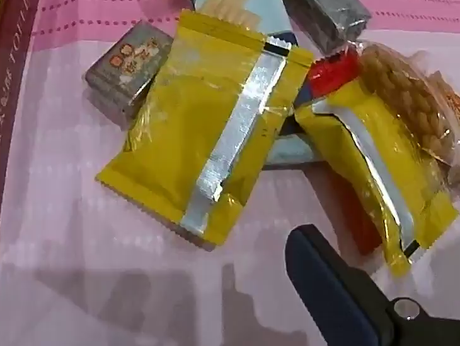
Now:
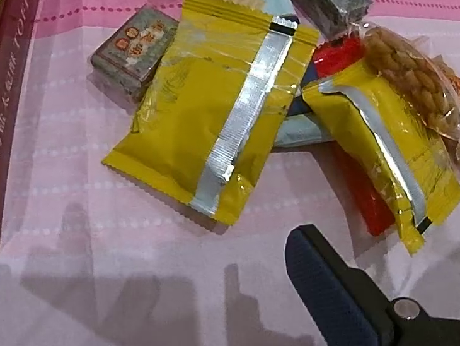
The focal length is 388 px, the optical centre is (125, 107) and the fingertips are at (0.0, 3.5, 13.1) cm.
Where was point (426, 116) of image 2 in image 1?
[420, 138]
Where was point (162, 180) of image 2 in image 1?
[153, 198]
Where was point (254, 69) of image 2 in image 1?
[246, 90]
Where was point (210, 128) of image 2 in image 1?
[201, 149]
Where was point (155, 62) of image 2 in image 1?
[148, 80]
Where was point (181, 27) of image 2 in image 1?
[175, 45]
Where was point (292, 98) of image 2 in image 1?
[284, 118]
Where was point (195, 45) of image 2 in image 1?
[188, 64]
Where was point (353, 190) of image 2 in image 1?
[344, 210]
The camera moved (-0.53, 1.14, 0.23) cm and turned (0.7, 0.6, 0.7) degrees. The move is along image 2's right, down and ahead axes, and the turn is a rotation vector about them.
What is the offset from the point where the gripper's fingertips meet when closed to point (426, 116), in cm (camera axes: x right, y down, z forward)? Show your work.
Match in image 1: (420, 138)
Lens distortion: too large to triangulate
Depth: about 15.8 cm
Right of the camera: about 15.8 cm
Down from the camera: about 0.5 cm
From the fingertips = (right, down, depth) - fingertips = (15.8, 0.5, 15.8) - (0.0, 3.5, 13.1) = (15.8, -3.0, 2.7) cm
Between the fingers? no
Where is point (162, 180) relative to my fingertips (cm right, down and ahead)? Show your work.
Match in image 1: (153, 198)
Lens distortion: small
With the camera's turn undone = (153, 198) rotated by (-0.7, -0.6, -0.7) degrees = (150, 203)
Shift in y = 203 - 180 = 23 px
Pixels from centre = 203 - 107 = 96 px
Depth = (focal length * move down - pixels from centre * move ahead) / shift = (388 * 1.14 - 96 * 0.23) / 23 = (442.32 - 22.08) / 23 = 420.24 / 23 = 18.3 cm
Right of the camera = (x - centre x) * depth / focal length = (162 - 125) * 18.3 / 388 = 1.7 cm
Down from the camera = (y - centre y) * depth / focal length = (180 - 107) * 18.3 / 388 = 3.4 cm
From the fingertips = (right, down, depth) - fingertips = (1.7, 3.4, 18.3) - (0.0, 3.5, 13.1) = (1.7, -0.1, 5.2) cm
Between the fingers? no
